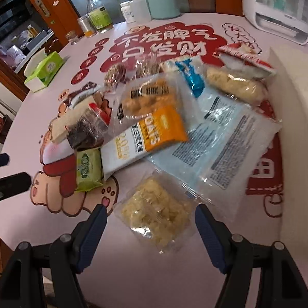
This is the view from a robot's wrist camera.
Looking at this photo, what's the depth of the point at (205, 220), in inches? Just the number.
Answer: 3.7
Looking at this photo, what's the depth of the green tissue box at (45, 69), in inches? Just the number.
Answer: 14.1
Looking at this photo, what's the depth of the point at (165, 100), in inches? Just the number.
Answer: 7.6
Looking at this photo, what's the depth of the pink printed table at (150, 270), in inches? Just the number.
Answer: 5.9
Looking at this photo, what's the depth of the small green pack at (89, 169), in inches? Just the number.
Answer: 8.1
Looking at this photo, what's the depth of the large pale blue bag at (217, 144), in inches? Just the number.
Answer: 6.5
